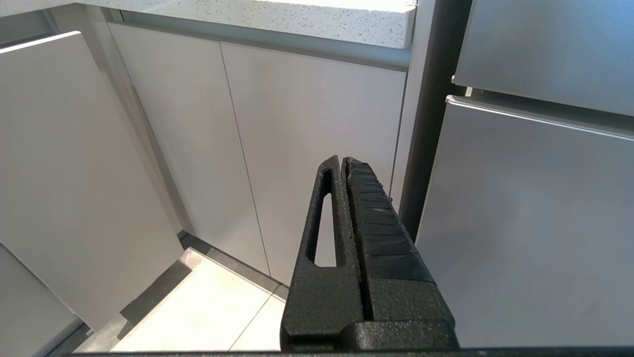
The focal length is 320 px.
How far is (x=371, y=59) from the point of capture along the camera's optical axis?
419 mm

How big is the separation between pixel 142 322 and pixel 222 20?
918mm

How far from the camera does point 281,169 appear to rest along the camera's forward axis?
623 millimetres

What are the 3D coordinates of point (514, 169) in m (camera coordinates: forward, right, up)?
(0.337, 0.211, 0.014)

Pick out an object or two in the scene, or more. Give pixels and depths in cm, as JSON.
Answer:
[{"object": "fridge door", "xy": [534, 212], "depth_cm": 35.2}]

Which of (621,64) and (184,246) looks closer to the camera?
(621,64)

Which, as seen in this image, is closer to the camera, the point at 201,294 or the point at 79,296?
the point at 79,296

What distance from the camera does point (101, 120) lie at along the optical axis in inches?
25.69

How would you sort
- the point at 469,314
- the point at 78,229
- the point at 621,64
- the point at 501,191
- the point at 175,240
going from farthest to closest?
1. the point at 175,240
2. the point at 78,229
3. the point at 469,314
4. the point at 501,191
5. the point at 621,64

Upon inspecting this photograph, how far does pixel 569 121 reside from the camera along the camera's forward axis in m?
0.302

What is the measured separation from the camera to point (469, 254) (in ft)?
1.401

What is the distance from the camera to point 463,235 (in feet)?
1.361

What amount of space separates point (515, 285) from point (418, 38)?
34.3 cm

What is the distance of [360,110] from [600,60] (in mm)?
264

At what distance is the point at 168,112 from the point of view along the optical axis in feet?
2.290

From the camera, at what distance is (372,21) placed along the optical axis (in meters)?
0.369

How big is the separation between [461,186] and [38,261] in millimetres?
810

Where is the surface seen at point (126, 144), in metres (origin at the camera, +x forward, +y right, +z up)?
(0.716, -0.441, 0.089)
